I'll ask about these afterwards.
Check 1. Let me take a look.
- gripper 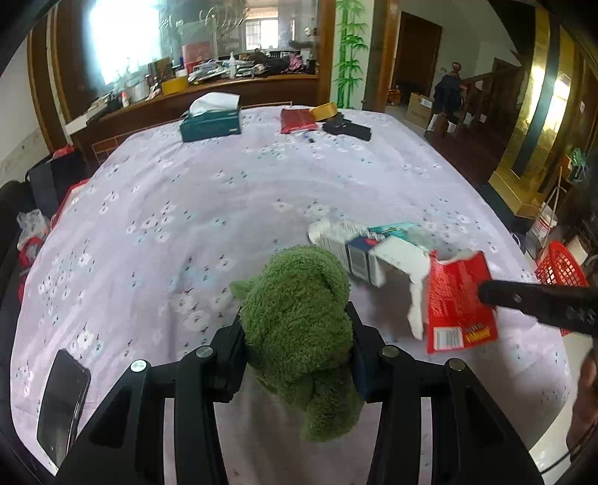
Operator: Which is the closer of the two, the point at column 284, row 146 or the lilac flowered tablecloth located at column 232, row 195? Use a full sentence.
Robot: Of the point at column 284, row 146 and the lilac flowered tablecloth located at column 232, row 195, the shallower in depth is the lilac flowered tablecloth located at column 232, row 195.
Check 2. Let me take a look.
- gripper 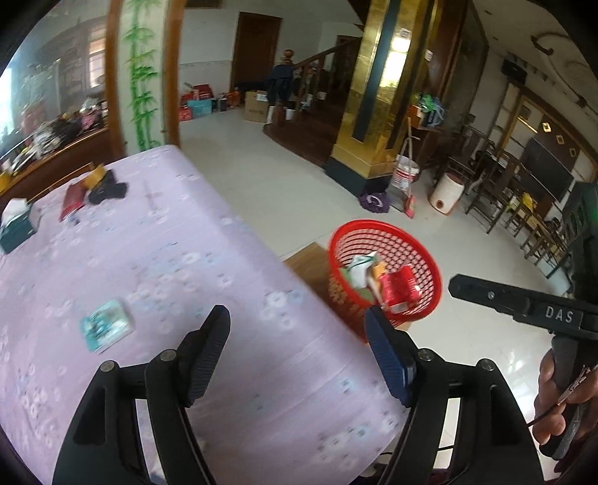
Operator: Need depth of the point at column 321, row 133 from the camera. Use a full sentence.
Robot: Relative to the camera, the point at column 321, row 133 sits at a depth of 244.7 centimetres.
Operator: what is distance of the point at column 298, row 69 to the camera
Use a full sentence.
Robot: Seen from the camera, the point at column 298, row 69 lies at a depth of 229.5 centimetres.
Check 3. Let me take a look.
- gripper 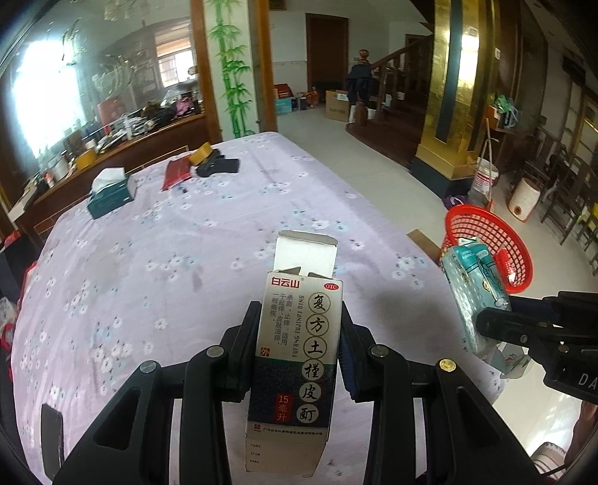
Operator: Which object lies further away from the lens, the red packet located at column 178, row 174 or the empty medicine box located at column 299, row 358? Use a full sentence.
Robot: Between the red packet located at column 178, row 174 and the empty medicine box located at column 299, row 358, the greater distance from the camera belongs to the red packet.
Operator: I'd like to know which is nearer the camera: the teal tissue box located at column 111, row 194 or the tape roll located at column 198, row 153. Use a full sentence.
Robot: Comparing the teal tissue box located at column 111, row 194 with the tape roll located at column 198, row 153, the nearer to the camera is the teal tissue box.
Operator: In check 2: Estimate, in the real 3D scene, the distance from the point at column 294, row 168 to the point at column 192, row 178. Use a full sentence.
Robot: The segment joining the point at column 294, row 168 and the point at column 192, row 178 has a length of 182.8 centimetres.
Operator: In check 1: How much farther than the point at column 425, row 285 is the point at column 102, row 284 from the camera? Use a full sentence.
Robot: The camera's distance to the point at column 102, row 284 is greater than its distance to the point at column 425, row 285 by 6.6 centimetres.
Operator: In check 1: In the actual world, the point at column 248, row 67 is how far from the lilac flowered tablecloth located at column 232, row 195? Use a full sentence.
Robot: The actual distance between the point at column 248, row 67 and the lilac flowered tablecloth located at column 232, row 195 is close to 67.0 centimetres.
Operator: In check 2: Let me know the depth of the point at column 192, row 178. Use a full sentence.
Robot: The point at column 192, row 178 sits 47.8 centimetres from the camera.
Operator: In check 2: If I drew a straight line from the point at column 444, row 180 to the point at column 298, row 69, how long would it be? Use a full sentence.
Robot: The Euclidean distance from the point at column 444, row 180 to the point at column 298, row 69 measures 221.5 centimetres.
